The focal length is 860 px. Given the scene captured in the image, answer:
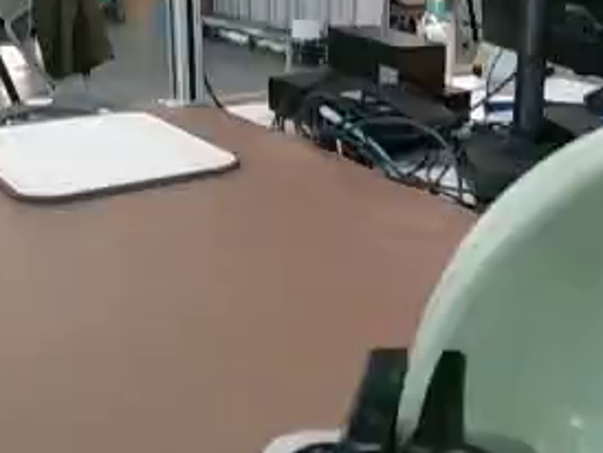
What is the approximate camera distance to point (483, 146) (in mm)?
1032

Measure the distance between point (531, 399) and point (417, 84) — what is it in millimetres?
1078

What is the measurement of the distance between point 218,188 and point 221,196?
34 millimetres

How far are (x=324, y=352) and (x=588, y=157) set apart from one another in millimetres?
475

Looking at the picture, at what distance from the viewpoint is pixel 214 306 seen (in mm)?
671

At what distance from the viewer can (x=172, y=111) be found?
4.211 feet

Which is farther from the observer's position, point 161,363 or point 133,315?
point 133,315

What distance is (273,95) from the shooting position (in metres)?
1.298

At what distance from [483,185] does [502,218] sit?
31.82 inches

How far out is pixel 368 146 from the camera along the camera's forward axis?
104.5 centimetres

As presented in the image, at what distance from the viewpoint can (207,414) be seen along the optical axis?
53.3 cm

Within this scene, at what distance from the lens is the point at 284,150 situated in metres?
1.072

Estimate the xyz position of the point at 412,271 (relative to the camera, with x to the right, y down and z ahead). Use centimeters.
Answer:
(9.4, 3.7, 71.9)

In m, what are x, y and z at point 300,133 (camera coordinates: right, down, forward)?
(0.001, -0.127, 1.161)

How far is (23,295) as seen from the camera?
69.9 cm

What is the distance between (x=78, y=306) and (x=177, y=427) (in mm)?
190

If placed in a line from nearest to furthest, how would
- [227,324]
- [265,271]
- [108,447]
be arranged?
[108,447]
[227,324]
[265,271]

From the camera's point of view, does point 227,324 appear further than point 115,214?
No

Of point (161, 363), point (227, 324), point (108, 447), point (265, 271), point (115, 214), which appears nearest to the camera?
point (108, 447)

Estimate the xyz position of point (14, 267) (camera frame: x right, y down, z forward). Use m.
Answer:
(-0.226, 0.029, 0.751)

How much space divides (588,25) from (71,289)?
69.6cm

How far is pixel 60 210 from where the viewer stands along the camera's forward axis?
0.885 m
